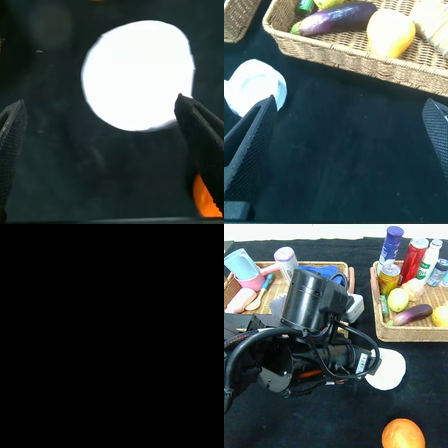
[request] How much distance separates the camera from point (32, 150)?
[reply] approx. 17.5 cm
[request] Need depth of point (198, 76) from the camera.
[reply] approx. 24.1 cm
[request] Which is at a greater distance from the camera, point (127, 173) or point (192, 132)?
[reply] point (127, 173)
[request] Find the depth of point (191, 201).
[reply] approx. 23.9 cm
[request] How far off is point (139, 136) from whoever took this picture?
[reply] approx. 21.5 cm
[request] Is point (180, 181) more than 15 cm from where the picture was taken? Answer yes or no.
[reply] yes
